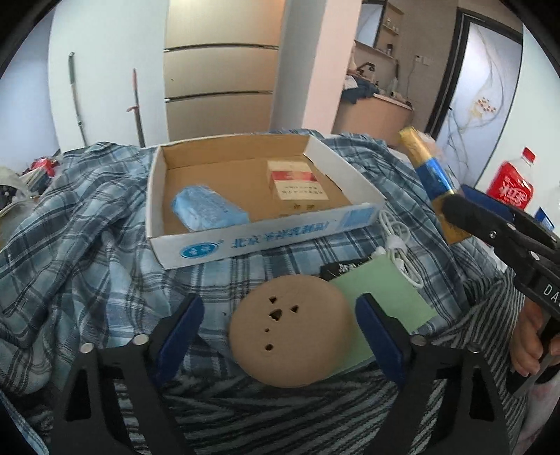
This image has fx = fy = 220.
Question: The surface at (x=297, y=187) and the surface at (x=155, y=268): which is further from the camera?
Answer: the surface at (x=297, y=187)

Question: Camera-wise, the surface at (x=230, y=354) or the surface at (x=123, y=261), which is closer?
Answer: the surface at (x=230, y=354)

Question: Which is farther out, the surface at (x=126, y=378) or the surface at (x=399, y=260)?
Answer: the surface at (x=399, y=260)

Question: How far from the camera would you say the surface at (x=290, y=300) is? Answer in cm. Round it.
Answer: 14 cm

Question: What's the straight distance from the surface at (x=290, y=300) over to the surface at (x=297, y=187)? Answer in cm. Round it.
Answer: 14 cm

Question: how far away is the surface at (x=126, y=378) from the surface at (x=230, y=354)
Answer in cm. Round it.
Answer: 9 cm

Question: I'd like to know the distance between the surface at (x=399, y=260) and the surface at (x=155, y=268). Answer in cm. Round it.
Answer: 21 cm

